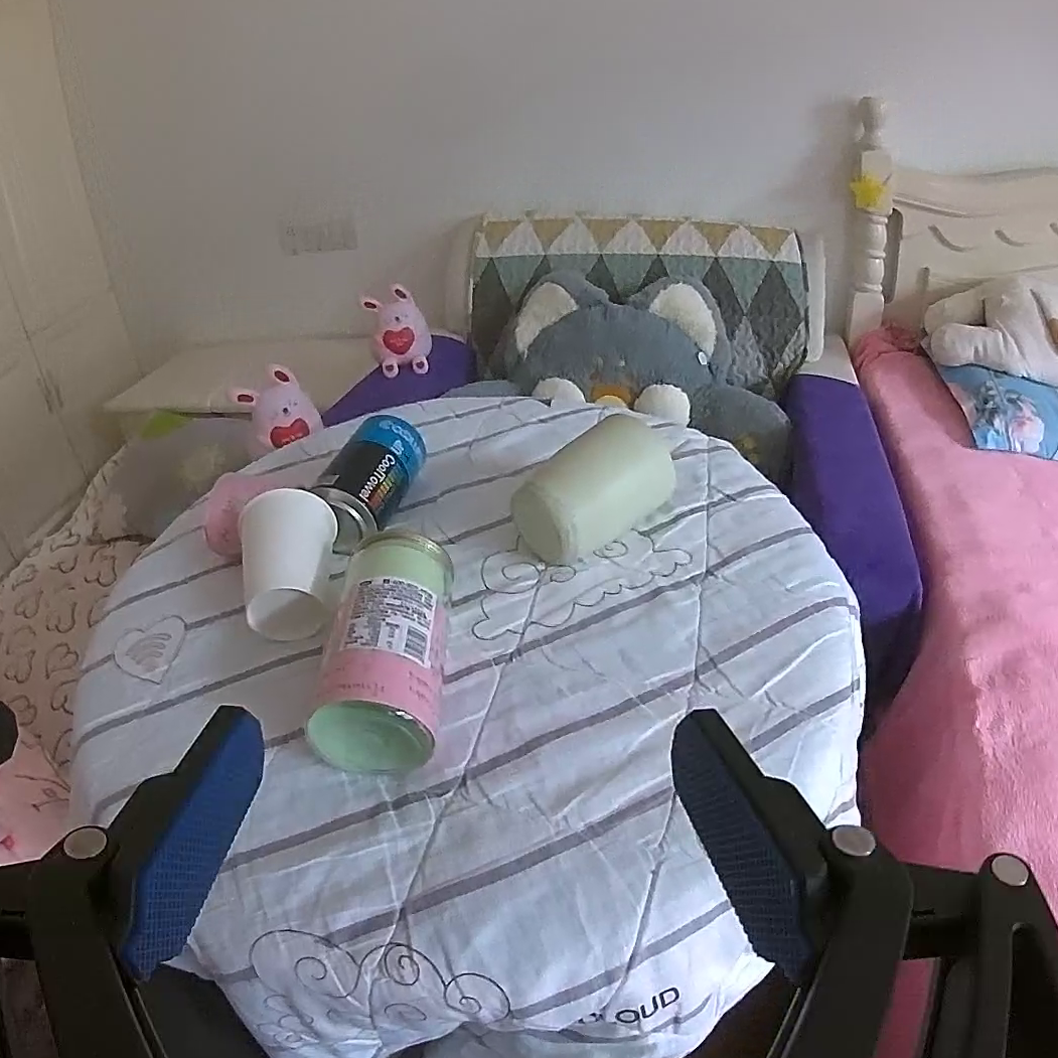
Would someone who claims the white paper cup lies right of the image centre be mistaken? yes
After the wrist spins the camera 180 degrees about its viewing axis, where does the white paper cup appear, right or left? right
